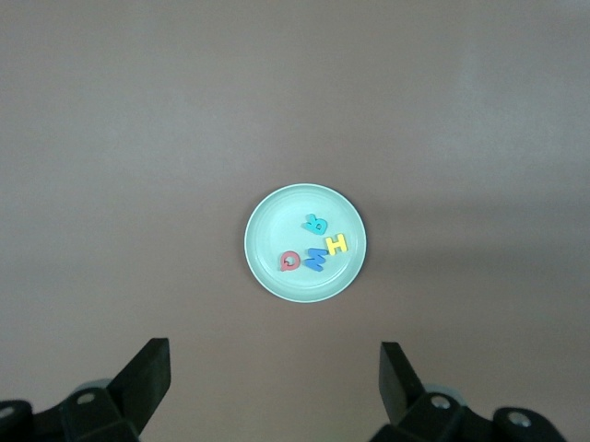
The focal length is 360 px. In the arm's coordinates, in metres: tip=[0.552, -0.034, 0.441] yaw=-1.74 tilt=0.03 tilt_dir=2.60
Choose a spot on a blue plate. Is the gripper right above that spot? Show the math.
Blue plate: at (306, 237)
Where the gripper would land: (295, 231)
Error right in the picture ≈ 0.020 m
Error up in the picture ≈ -0.010 m
Picture right, in the arm's axes = (cos(yaw), sin(yaw)) = (cos(-1.74), sin(-1.74)) = (-0.168, -0.986)
Picture up, in the arm's axes = (-sin(yaw), cos(yaw)) = (0.986, -0.168)
Move = error right × picture right + error up × picture up = 0.020 × (-0.168, -0.986) + (-0.010) × (0.986, -0.168) = (-0.013, -0.018) m
Target = tip + move = (0.552, -0.034) + (-0.013, -0.018) = (0.539, -0.052) m
Length of the move = √((-0.013)² + (-0.018)²) = 0.022 m
Lined up (within 0.02 m)? 0.022 ≥ 0.02, so no
